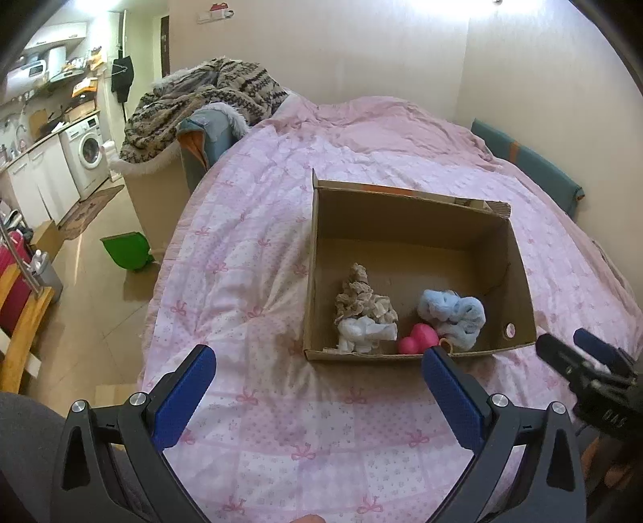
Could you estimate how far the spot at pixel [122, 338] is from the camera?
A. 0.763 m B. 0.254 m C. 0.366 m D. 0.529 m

A. 0.763 m

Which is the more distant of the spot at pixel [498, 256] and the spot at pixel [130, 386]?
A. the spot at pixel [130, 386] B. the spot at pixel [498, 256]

A. the spot at pixel [130, 386]

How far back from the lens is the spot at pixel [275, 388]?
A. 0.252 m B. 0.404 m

A. 0.252 m

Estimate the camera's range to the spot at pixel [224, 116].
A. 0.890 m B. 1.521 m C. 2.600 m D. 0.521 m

D. 0.521 m

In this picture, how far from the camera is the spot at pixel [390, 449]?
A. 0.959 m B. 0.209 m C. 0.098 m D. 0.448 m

B. 0.209 m

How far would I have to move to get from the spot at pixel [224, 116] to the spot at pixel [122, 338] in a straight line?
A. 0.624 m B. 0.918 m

B. 0.918 m

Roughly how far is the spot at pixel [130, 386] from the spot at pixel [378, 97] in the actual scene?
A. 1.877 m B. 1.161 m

A. 1.877 m

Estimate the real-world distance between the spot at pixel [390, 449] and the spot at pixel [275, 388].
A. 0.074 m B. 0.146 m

B. 0.146 m

